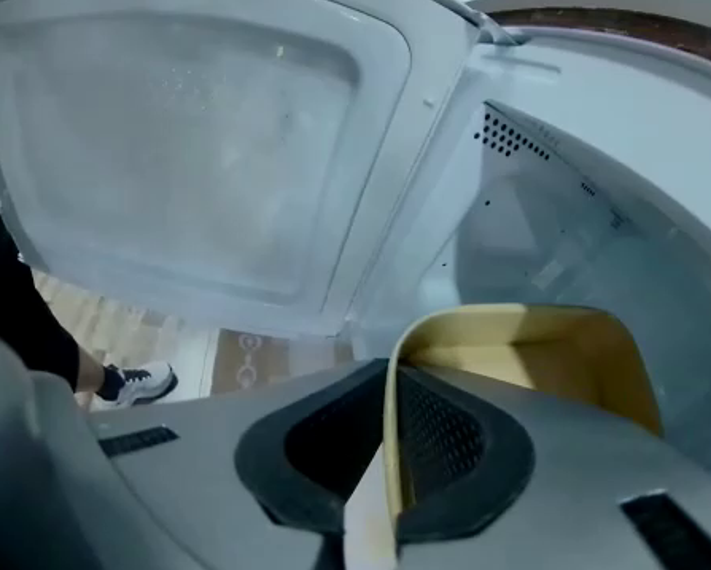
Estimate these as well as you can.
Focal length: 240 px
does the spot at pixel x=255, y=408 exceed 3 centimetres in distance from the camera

yep

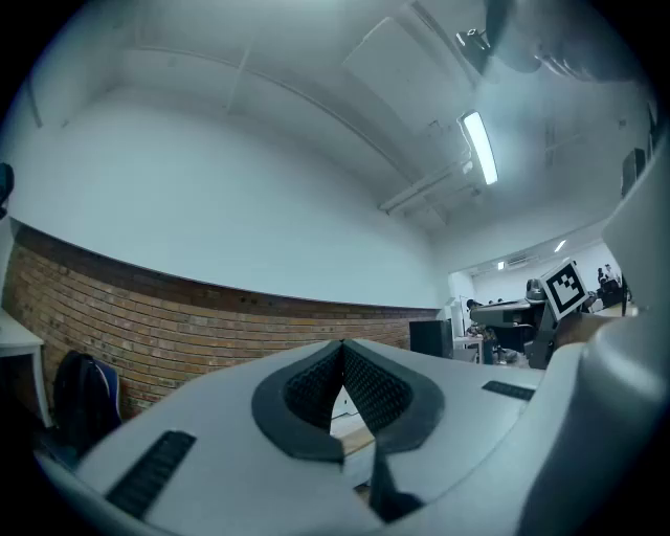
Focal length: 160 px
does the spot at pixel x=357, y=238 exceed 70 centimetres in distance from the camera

yep

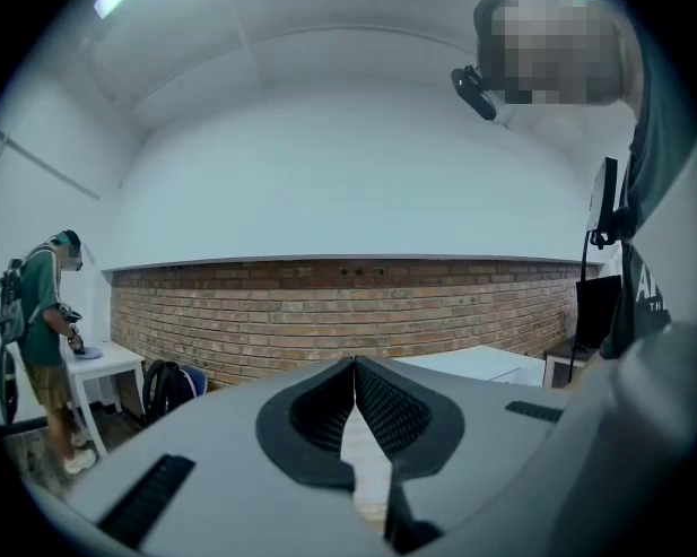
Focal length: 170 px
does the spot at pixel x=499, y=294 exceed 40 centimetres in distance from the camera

yep

